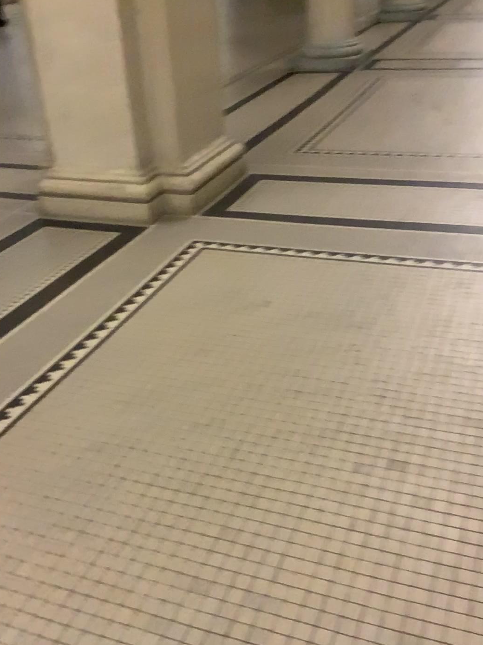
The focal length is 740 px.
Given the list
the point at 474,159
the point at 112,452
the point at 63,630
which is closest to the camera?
the point at 63,630

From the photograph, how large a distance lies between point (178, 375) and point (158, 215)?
65.7 inches

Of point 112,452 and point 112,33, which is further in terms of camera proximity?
point 112,33

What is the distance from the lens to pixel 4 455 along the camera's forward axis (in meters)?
2.21

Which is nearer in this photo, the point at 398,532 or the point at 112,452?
the point at 398,532

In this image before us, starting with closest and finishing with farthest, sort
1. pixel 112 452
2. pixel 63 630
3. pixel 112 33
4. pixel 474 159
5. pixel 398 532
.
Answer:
1. pixel 63 630
2. pixel 398 532
3. pixel 112 452
4. pixel 112 33
5. pixel 474 159

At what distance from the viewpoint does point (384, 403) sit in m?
2.35

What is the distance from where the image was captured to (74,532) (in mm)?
1902

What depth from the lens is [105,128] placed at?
400cm

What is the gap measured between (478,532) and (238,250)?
6.66 ft

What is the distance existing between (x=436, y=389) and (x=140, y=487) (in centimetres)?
100

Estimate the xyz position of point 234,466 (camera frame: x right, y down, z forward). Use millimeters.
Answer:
(-20, 410, 2115)

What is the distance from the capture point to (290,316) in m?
2.93

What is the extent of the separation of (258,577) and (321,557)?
6.5 inches

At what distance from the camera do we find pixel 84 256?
361 centimetres

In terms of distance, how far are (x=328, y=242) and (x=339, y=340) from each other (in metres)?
0.96

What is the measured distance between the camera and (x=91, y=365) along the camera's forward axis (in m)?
2.67

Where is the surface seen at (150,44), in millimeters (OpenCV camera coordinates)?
(-460, -1410, 3786)

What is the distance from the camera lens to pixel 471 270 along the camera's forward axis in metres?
3.21

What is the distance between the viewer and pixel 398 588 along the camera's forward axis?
1689mm

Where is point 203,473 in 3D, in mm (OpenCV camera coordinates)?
(-109, 427, 2095)

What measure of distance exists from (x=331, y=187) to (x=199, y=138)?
800 millimetres
